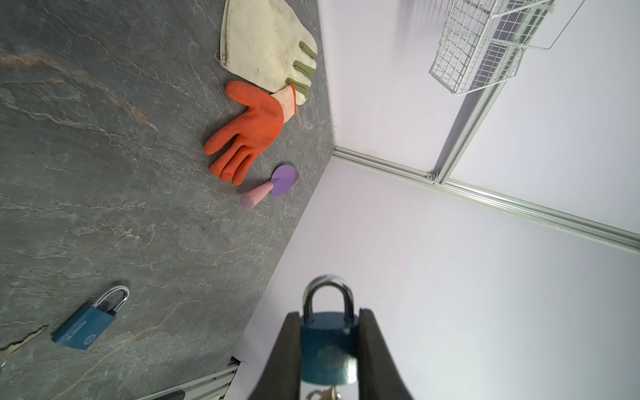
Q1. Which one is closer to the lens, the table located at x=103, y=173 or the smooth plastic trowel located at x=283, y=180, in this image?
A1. table

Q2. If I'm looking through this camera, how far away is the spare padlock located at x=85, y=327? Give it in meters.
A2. 0.235

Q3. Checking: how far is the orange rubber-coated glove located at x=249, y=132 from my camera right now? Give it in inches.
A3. 14.2

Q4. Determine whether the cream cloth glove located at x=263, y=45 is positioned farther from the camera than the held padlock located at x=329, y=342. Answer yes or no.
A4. yes

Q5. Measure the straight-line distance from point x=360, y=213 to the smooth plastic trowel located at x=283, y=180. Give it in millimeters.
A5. 335

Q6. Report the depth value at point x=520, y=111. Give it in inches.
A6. 19.6

